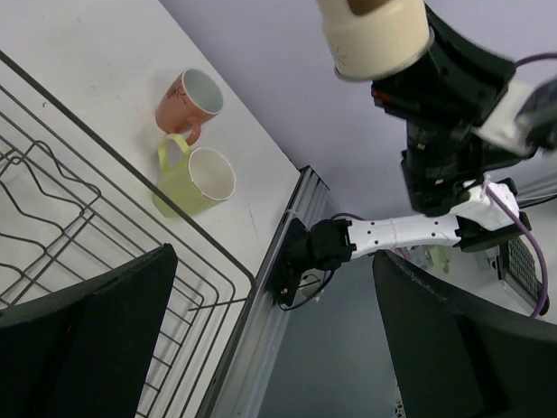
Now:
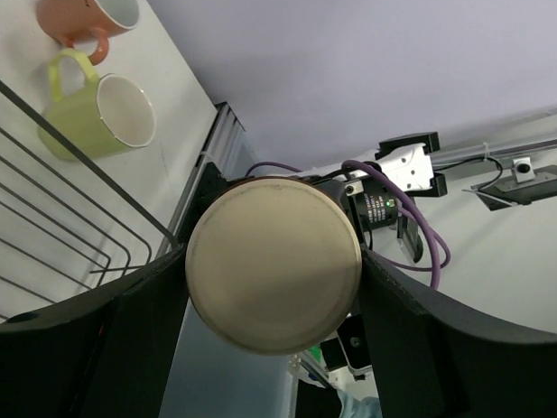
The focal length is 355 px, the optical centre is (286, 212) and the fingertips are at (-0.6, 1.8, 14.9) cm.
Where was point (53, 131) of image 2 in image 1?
[163, 196]
